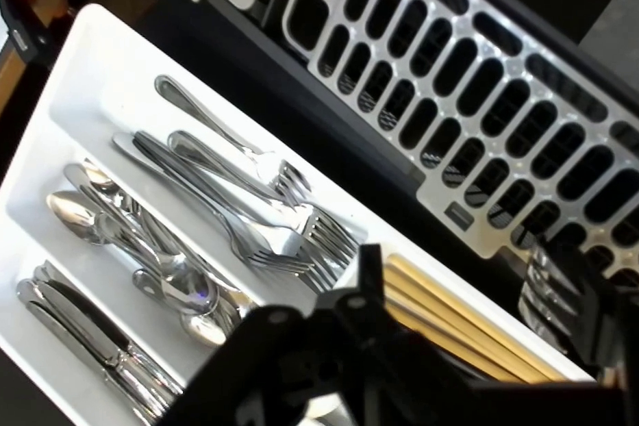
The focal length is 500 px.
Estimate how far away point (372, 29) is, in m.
0.20
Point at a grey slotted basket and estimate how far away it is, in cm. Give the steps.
Location: (538, 158)
Edges: (474, 250), (598, 88)
Span in the image = √((598 − 474)² + (250 − 88)²) = 204 px
Physical span ≈ 7.7 cm
Distance = focal length × physical span / span in the image = 500 × 7.7 / 204 = 18.9 cm
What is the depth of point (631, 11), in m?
0.29
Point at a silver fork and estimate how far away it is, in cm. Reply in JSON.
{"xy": [277, 173], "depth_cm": 37.1}
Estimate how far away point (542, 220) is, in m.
0.19
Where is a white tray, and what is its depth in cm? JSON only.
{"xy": [100, 101], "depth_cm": 41.4}
